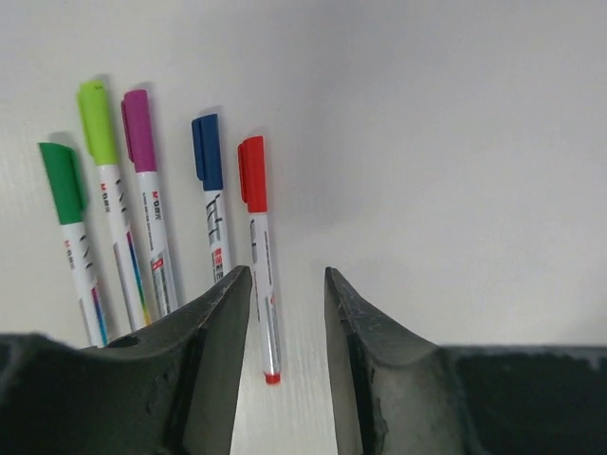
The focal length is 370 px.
**Question:** To push the purple-capped pen at (136,108) off the nearer of the photo's left and right edges, which side of it do I poke, left or right?
A) left
B) right
**Answer:** B) right

**Question:** Taking x to grow rightward, would the offset dx = x_object - x_centre for the purple-capped pen at (136,108) be negative or positive?
A) negative
B) positive
**Answer:** A) negative

